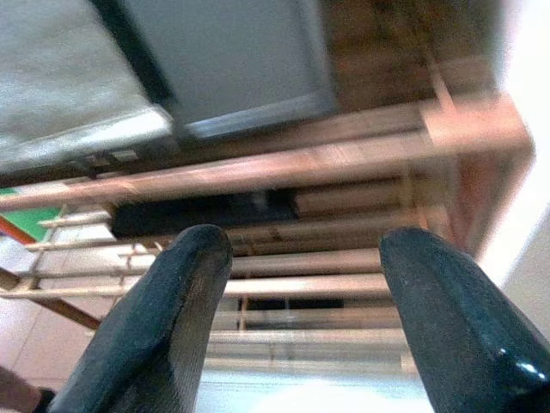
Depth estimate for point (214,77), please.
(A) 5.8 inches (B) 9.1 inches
(B) 9.1 inches
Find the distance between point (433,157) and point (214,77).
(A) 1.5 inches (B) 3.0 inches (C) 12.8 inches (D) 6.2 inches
(D) 6.2 inches
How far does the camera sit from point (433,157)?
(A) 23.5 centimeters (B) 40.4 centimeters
(A) 23.5 centimeters
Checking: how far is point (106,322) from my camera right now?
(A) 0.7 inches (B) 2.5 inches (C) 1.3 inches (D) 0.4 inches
(B) 2.5 inches
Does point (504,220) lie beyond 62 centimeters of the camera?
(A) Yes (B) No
(B) No
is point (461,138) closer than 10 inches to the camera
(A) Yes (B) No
(A) Yes
